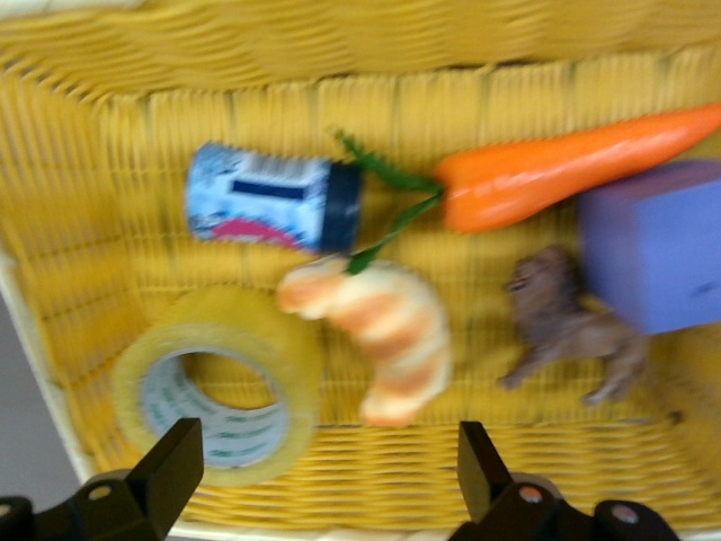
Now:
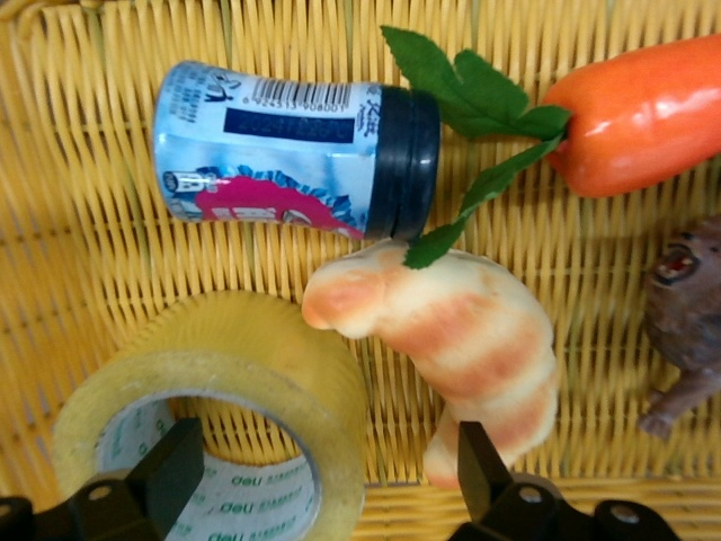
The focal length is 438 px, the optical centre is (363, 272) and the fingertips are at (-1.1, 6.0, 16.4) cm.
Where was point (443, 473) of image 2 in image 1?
[371, 415]
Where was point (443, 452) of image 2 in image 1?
[373, 401]
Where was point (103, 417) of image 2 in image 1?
[144, 365]
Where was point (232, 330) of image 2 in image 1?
[230, 311]
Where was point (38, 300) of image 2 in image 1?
[97, 286]
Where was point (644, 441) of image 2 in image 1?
[514, 398]
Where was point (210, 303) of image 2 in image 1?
[214, 292]
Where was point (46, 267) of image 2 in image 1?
[102, 264]
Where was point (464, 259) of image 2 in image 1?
[385, 270]
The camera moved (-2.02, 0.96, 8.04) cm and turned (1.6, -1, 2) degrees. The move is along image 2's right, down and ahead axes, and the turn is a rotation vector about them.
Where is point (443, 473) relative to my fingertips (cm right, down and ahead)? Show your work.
Same point in image 1: (371, 415)
Lens distortion: small
With the camera's turn undone = (371, 415) rotated by (-1.6, 1, -2) degrees = (384, 428)
Parallax in x = 384 - 443 = -59 px
Pixels from centre = 384 - 363 = 21 px
Depth = (focal length * move right - pixels from centre * move ahead) / parallax = (438 * (-2.02) - 21 * 8.04) / (-59) = (-884.76 - 168.84) / (-59) = -1053.6 / (-59) = 17.9 cm
Right of the camera = (x - centre x) * depth / focal length = (443 - 363) * 17.9 / 438 = 3.3 cm
Down from the camera = (y - centre y) * depth / focal length = (473 - 272) * 17.9 / 438 = 8.2 cm
Offset = (right, down, depth) - fingertips = (3.3, 8.2, 17.9) - (-1.1, 6.0, 16.4) = (4.4, 2.2, 1.5) cm
If I closed now, would that point be between the fingertips? no
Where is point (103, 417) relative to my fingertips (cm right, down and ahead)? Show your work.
Same point in image 1: (144, 365)
Lens distortion: small
With the camera's turn undone = (144, 365) rotated by (-1.6, 1, -2) degrees = (156, 384)
Parallax in x = 156 - 103 = 53 px
Pixels from centre = 156 - 363 = -207 px
Depth = (focal length * move right - pixels from centre * move ahead) / parallax = (438 * (-2.02) - (-207) * 8.04) / 53 = (-884.76 - (-1664.28)) / 53 = 779.52 / 53 = 14.7 cm
Right of the camera ≈ -8.9 cm
Down from the camera ≈ 4.9 cm
Offset = (right, down, depth) - fingertips = (-8.9, 4.9, 14.7) - (-1.1, 6.0, 16.4) = (-7.8, -1.1, -1.7) cm
If I closed now, would that point be between the fingertips? no
